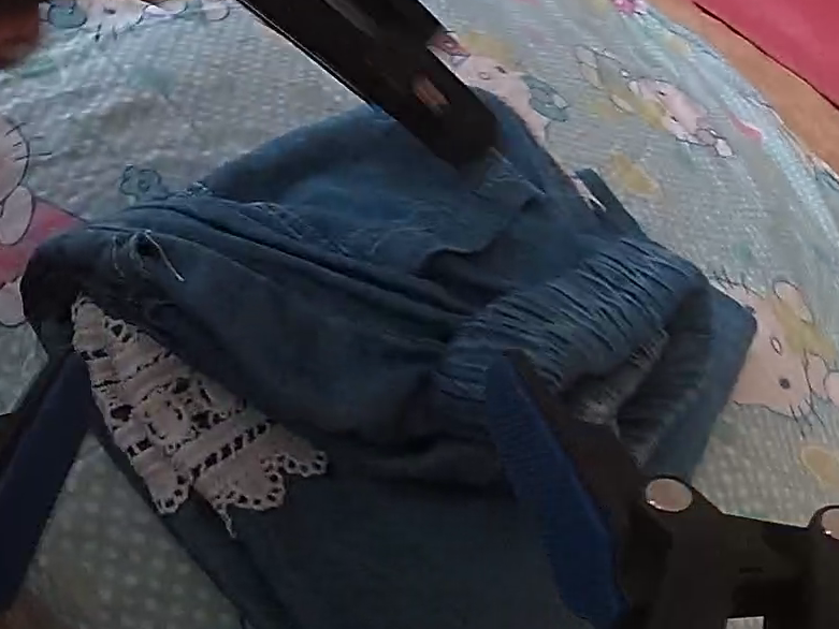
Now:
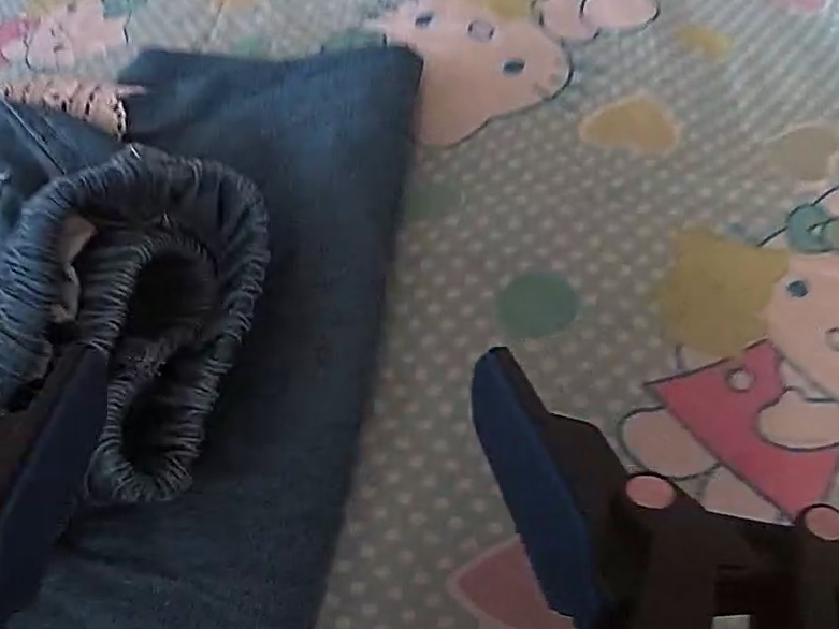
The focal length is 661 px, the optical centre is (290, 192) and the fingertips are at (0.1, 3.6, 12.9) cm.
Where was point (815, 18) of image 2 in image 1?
out of view
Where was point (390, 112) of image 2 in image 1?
[736, 360]
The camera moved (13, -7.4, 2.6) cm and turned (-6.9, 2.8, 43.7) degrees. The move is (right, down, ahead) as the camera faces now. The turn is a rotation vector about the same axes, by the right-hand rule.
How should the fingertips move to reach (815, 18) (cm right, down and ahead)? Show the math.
Match in image 1: out of view, so can't triangulate
Depth by eye ≈ 18.8 cm
Right of the camera ≈ 20.3 cm
Down from the camera ≈ -6.7 cm
From the fingertips = (right, down, depth) - fingertips = (20.3, -6.7, 18.8) - (0.1, 3.6, 12.9) = (20.2, -10.3, 5.9) cm
Would closing now pinch that exact spot? no
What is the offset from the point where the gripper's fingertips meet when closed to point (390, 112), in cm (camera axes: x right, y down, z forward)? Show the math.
Match in image 1: (736, 360)
Lens distortion: too large to triangulate
Depth by eye ≈ 20.0 cm
Right of the camera = (x - centre x) × depth / focal length = (390 - 290) × 20.0 / 661 = 3.0 cm
Down from the camera = (y - centre y) × depth / focal length = (112 - 192) × 20.0 / 661 = -2.4 cm
From the fingertips = (right, down, depth) - fingertips = (3.0, -2.4, 20.0) - (0.1, 3.6, 12.9) = (2.9, -6.0, 7.1) cm
Would closing now pinch that exact spot? no
